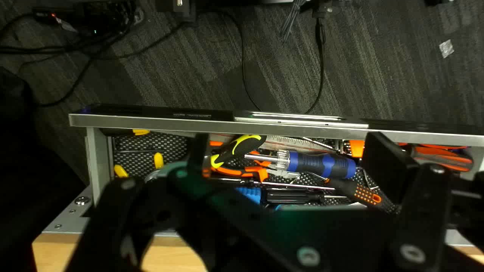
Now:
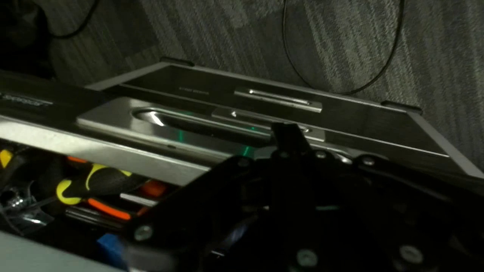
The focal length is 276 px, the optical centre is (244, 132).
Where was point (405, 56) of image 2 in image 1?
[329, 88]
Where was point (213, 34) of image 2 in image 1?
[190, 88]
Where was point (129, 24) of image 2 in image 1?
[115, 87]
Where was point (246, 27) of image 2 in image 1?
[215, 80]
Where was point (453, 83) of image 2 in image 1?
[362, 102]
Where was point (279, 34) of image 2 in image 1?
[241, 83]
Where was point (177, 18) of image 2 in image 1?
[158, 78]
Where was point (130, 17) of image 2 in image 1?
[115, 81]
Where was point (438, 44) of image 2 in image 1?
[347, 78]
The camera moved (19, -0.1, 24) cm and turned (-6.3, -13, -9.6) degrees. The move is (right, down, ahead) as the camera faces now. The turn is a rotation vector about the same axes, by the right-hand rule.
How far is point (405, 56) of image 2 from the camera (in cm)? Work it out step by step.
Same point in image 1: (329, 88)
Lens distortion: small
With the camera's turn undone = (329, 88) rotated by (6.3, 13, 9.6) degrees = (417, 72)
Parallax in y = 72 − 56 = 16 px
Pixels from centre = 72 − 132 = -60 px
Depth = (focal length × move down − pixels from centre × move ahead) ÷ parallax = (276 × (-0.1) − (-60) × 24) ÷ 16 = (-27.6 − (-1440)) ÷ 16 = 1412.4 ÷ 16 = 88.3 cm
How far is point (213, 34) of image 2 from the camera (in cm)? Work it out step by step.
Same point in image 1: (190, 88)
Lens distortion: small
With the camera's turn undone = (190, 88) rotated by (6.3, 13, 9.6) degrees = (263, 54)
Parallax in x = 263 − 213 = 50 px
Pixels from centre = 263 − 244 = 19 px
Depth = (focal length × move right − pixels from centre × move ahead) ÷ parallax = (276 × 19 − 19 × 24) ÷ 50 = (5244 − 456) ÷ 50 = 4788 ÷ 50 = 95.8 cm
